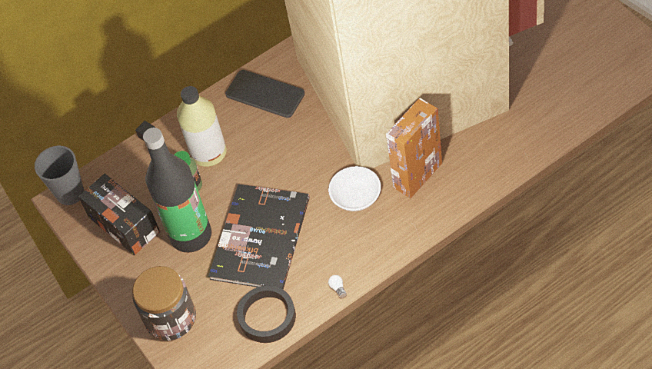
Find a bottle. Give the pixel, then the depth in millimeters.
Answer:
[201, 128], 2348 millimeters

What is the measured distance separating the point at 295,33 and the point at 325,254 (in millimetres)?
423

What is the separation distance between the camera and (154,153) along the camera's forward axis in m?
2.134

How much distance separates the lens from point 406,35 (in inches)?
84.53

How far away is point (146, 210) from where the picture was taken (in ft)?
7.608

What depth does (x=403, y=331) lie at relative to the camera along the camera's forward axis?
3108 mm

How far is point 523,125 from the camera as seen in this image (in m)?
2.412

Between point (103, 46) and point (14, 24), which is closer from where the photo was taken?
point (14, 24)

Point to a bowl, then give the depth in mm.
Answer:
(354, 188), 2375 mm

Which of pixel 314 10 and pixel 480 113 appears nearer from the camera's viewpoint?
pixel 314 10

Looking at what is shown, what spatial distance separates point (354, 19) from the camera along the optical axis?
2064mm

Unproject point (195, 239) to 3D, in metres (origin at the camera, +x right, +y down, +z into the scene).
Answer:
(-0.225, 0.095, 2.318)

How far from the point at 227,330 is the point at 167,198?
0.247 m

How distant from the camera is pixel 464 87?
7.619 ft

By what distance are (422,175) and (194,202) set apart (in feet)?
1.317

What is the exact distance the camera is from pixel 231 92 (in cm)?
252.0

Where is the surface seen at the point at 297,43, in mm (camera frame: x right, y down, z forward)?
(-53, -261, 2482)

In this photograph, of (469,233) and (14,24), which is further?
(469,233)

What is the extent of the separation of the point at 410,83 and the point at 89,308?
1306 mm
